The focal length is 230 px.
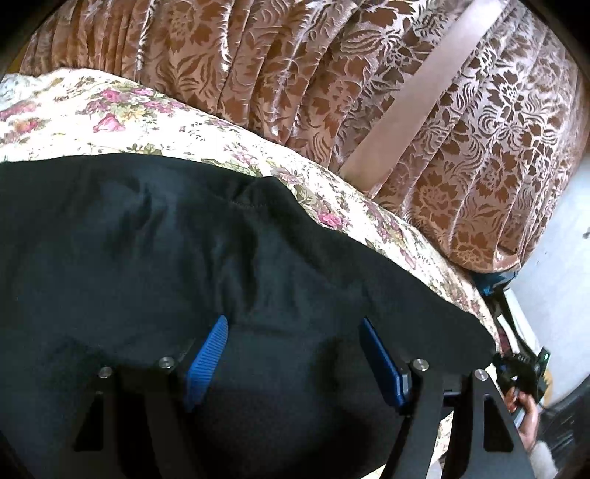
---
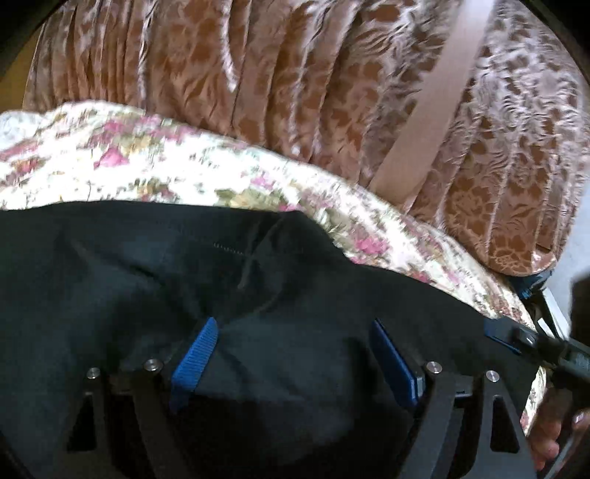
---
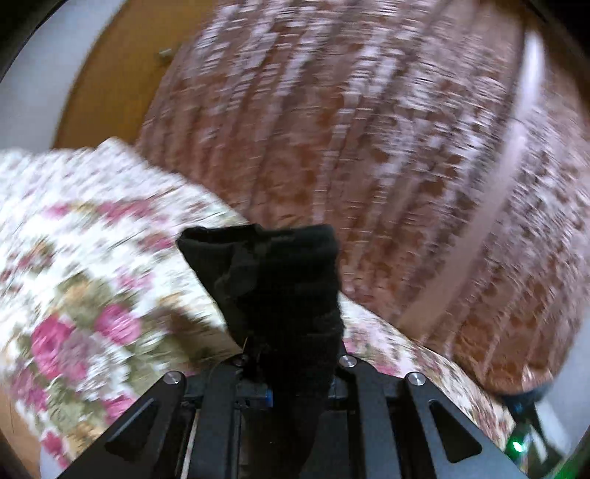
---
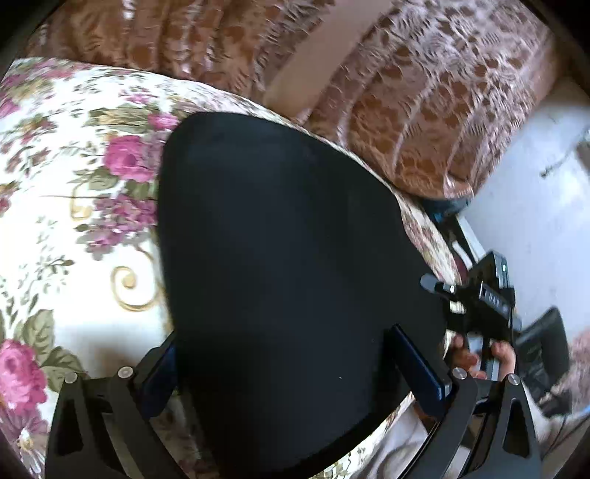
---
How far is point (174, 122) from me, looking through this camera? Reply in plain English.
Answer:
About 206 millimetres.
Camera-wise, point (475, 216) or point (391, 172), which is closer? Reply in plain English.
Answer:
Point (391, 172), I think.
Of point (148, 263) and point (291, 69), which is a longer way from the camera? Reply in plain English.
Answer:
That's point (291, 69).
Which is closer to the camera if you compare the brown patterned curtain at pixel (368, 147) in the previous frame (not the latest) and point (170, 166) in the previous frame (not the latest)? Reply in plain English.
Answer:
The brown patterned curtain at pixel (368, 147) in the previous frame (not the latest) is in front.
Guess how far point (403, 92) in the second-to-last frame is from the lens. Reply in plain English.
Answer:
Estimated at 403 millimetres.
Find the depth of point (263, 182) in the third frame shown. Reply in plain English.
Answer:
About 595 millimetres from the camera.
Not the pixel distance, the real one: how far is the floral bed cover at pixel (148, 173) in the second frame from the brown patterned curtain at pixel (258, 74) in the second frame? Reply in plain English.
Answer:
Best guess: 290 millimetres.
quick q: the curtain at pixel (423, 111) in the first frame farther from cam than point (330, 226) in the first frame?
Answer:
Yes.
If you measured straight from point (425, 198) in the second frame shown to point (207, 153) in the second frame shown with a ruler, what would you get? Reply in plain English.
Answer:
Roughly 544 millimetres in a straight line.
